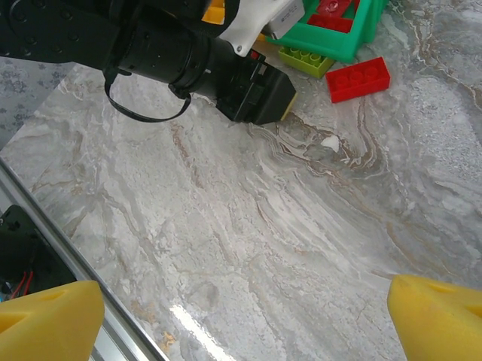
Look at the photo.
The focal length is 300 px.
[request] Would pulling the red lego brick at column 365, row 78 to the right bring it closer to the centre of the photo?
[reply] no
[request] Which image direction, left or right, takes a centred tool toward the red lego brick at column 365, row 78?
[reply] right
